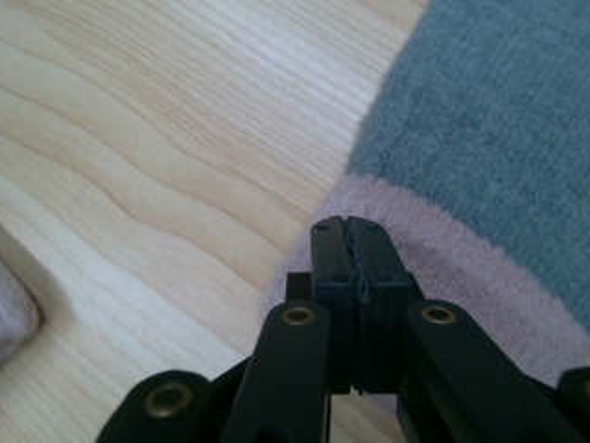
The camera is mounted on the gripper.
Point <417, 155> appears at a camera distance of 111 millimeters.
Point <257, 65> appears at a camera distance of 140 millimeters.
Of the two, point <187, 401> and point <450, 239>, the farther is point <450, 239>.
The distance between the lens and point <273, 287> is 125 millimeters.
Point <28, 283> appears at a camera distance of 134 millimeters.
